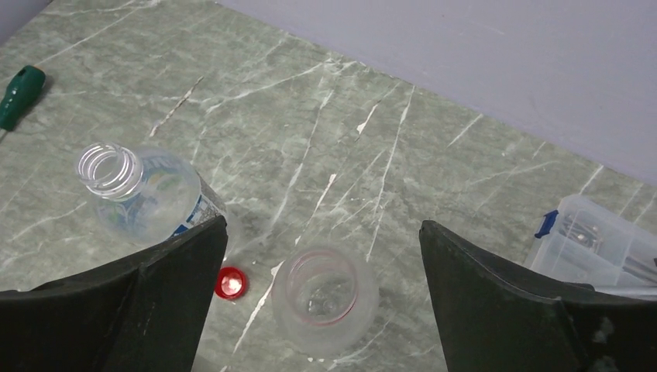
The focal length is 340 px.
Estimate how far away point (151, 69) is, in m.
0.449
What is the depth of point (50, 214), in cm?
37.5
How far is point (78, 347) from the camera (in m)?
0.066
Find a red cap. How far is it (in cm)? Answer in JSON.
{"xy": [231, 286], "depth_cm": 34.2}
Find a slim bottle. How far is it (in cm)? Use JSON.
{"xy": [156, 199], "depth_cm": 21.1}
